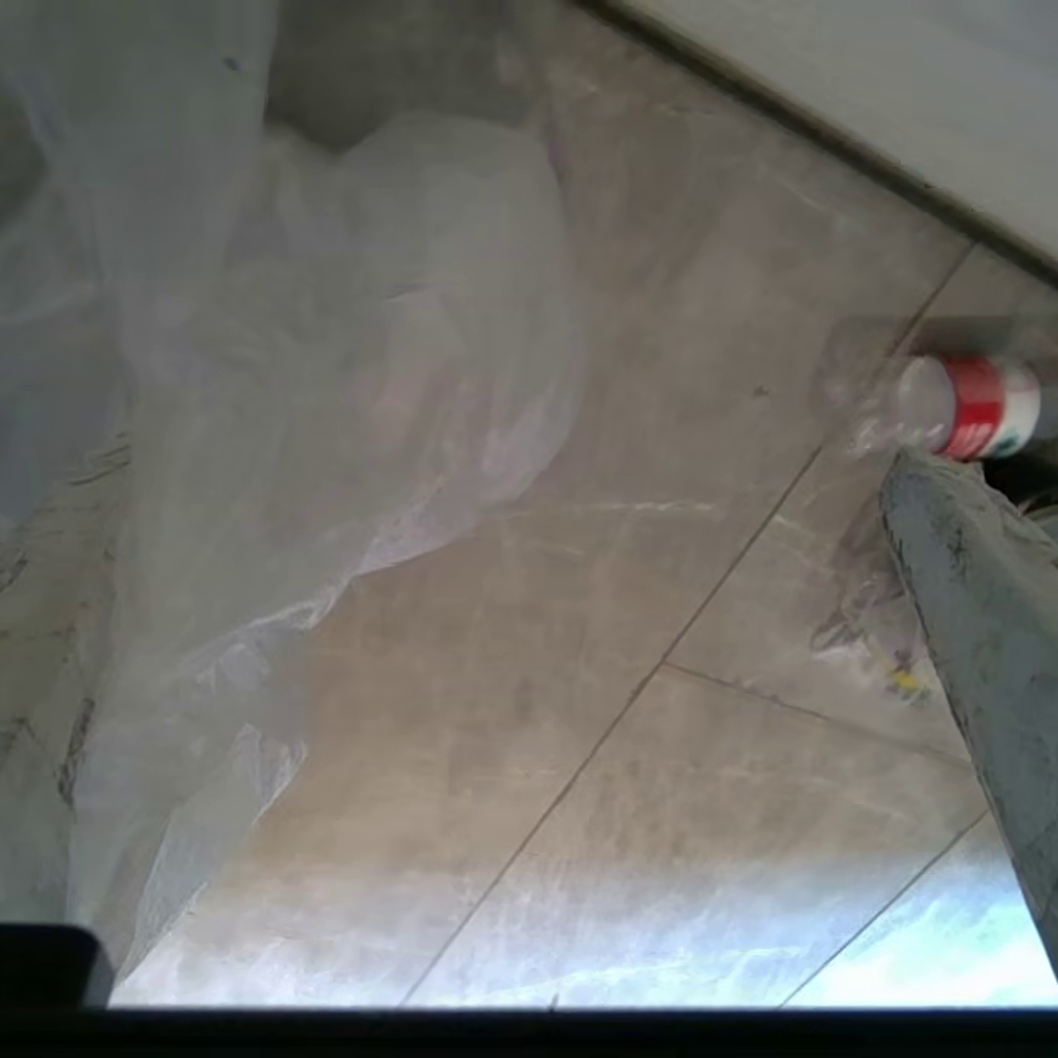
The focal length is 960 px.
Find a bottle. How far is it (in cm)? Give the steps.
Pixel: (966, 406)
Edge pixels: (999, 359), (999, 457)
Size in the image = 457 - 359 = 98 px
Physical size: about 6.3 cm
Depth = focal length * physical size / size in the image = 960 * 6.3 / 98 = 61.7 cm
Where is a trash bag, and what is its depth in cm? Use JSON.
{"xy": [97, 276], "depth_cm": 49.1}
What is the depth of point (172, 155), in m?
0.456
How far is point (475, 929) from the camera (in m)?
0.867
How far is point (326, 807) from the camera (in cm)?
76.0
